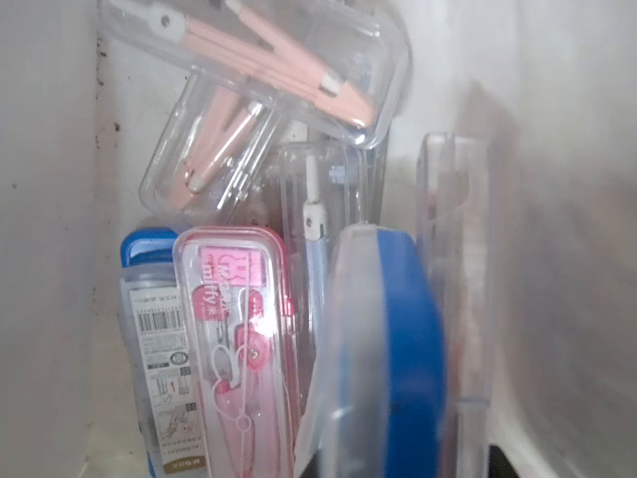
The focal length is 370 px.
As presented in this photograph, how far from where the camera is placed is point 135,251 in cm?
19.5

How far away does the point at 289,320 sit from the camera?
0.175m

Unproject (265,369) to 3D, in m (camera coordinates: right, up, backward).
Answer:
(-0.023, -0.058, -0.182)

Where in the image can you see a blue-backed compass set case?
(405, 373)

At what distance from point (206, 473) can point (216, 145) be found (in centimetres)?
16.5

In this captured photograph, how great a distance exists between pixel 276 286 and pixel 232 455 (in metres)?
0.093

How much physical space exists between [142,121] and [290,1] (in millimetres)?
83

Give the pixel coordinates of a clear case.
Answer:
(456, 282)

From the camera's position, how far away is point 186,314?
0.184 metres

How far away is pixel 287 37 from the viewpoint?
151 millimetres

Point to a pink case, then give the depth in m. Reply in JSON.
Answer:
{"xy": [239, 364], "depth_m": 0.184}

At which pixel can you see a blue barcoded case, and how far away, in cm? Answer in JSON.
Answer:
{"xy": [155, 340], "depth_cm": 20.0}

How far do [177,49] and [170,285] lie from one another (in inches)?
3.69

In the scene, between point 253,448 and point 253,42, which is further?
point 253,448

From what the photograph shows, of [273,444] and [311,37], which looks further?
[273,444]

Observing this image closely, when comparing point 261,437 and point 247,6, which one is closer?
point 247,6

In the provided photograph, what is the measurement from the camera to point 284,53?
6.01 inches

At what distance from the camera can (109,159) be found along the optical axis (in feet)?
0.639

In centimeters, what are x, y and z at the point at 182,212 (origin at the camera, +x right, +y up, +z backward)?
(-6.1, 1.1, -19.5)

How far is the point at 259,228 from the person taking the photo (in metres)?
0.173

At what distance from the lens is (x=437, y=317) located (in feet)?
0.256
